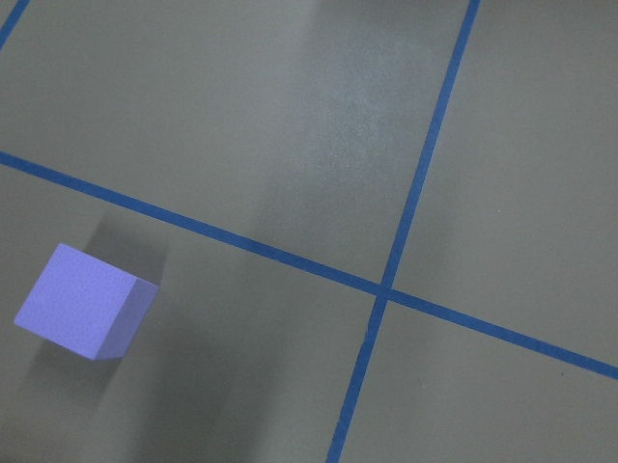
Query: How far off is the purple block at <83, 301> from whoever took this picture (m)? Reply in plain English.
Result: The purple block at <83, 301> is at a depth of 0.305 m.
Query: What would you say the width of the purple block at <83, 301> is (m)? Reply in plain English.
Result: From the image, the width of the purple block at <83, 301> is estimated at 0.079 m.
